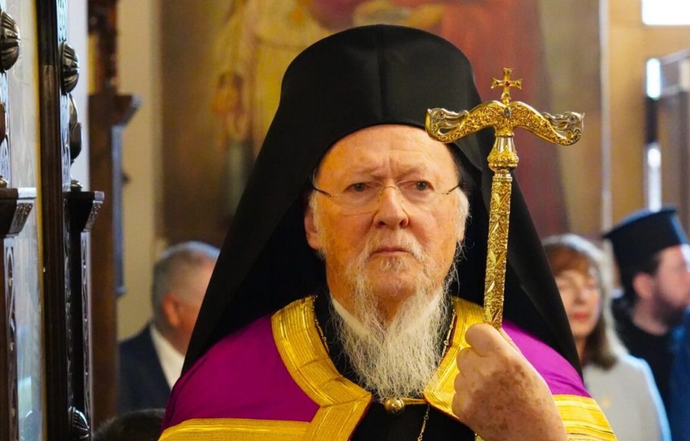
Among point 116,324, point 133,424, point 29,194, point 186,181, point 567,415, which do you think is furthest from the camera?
point 186,181

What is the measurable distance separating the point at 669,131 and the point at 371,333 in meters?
8.37

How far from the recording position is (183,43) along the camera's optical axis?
9.41 meters

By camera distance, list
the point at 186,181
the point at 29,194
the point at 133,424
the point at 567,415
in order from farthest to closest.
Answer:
the point at 186,181, the point at 133,424, the point at 567,415, the point at 29,194

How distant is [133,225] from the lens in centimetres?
935

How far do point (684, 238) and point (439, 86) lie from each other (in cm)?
428

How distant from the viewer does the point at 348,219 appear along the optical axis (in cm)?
297

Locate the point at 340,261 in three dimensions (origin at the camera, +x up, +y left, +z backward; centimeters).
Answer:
(-11, 1, -302)

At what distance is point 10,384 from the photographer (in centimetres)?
212

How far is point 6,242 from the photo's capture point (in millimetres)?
2082

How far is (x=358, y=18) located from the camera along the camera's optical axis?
9.54m

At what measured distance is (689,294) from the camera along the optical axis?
684 cm

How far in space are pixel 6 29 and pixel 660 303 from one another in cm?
531

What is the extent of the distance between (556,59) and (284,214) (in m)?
6.79

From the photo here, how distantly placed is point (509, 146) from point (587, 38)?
7608 millimetres

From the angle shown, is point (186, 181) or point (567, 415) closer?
point (567, 415)

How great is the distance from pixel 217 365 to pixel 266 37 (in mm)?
6627

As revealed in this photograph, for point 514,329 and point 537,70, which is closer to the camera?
point 514,329

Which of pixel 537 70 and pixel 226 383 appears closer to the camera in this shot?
pixel 226 383

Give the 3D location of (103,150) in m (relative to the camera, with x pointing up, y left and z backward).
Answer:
(0.37, 1.29, -6.19)

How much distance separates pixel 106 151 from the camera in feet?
20.4

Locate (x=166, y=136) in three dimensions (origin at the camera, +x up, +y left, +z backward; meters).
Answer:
(0.68, 1.44, -9.38)

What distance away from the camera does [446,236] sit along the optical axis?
2.97 meters
